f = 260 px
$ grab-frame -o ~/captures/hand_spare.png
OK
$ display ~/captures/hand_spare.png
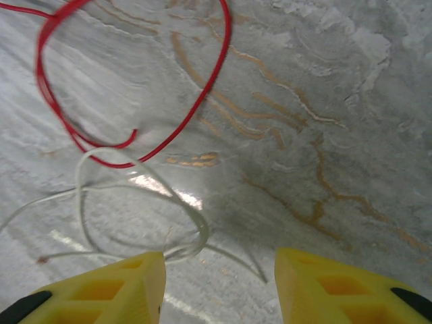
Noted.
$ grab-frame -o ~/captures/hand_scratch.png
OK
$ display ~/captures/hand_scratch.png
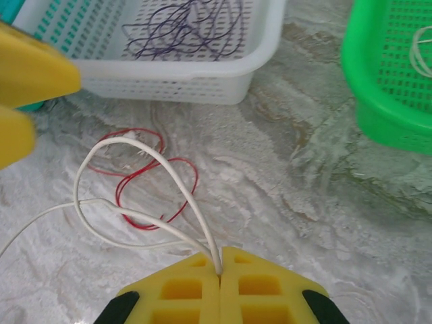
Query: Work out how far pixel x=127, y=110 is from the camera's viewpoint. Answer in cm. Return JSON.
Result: {"result_cm": 33}
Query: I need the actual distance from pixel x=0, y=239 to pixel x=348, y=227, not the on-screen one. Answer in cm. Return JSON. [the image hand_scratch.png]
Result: {"result_cm": 37}
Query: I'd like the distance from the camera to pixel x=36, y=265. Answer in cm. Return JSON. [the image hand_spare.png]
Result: {"result_cm": 15}
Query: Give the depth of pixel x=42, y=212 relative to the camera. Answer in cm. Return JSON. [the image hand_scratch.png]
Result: {"result_cm": 29}
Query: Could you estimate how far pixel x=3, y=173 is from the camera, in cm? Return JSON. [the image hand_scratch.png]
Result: {"result_cm": 33}
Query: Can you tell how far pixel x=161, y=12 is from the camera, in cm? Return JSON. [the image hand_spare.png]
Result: {"result_cm": 10}
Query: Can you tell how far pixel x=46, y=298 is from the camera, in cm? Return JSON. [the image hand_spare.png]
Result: {"result_cm": 6}
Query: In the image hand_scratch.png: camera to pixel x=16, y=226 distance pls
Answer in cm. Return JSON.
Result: {"result_cm": 30}
